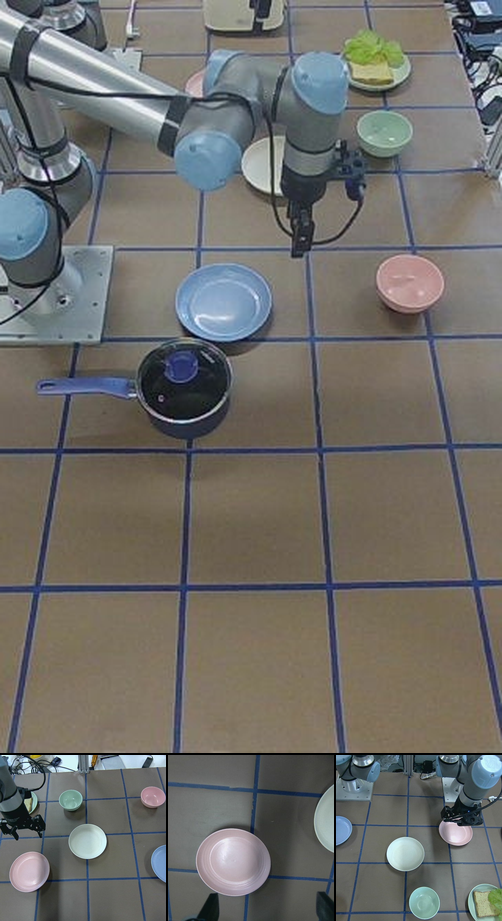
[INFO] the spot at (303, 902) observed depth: 49.8 cm
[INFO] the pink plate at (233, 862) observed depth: 45.9 cm
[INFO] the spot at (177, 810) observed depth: 41.9 cm
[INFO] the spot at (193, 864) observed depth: 46.5 cm
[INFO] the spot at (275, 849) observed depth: 44.7 cm
